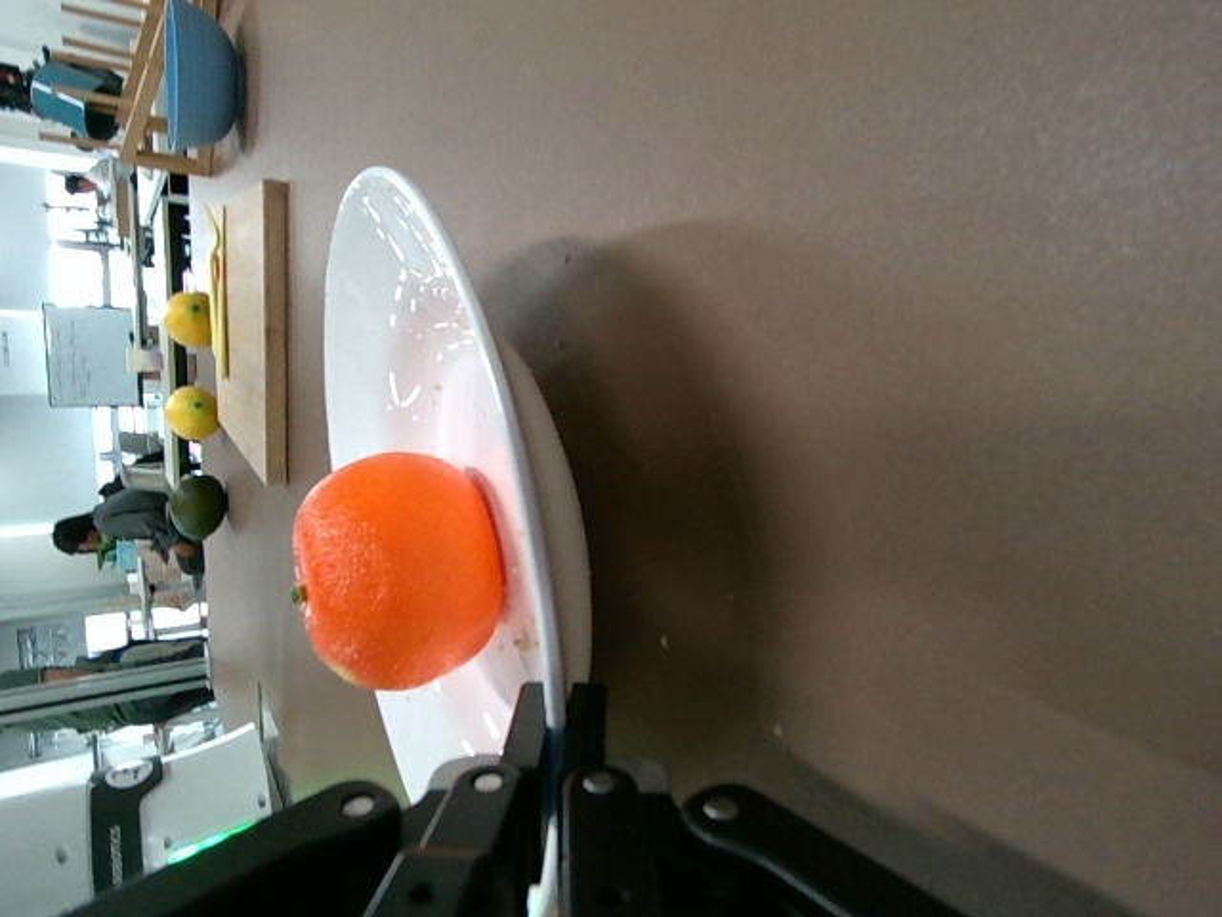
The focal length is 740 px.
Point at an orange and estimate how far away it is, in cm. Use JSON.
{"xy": [396, 549], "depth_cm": 19.2}
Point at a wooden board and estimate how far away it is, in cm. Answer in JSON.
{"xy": [252, 409], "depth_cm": 63.5}
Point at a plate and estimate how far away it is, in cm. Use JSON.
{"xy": [422, 381], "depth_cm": 25.5}
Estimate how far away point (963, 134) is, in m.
0.120
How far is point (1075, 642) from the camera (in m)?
0.109
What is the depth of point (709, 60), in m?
0.168
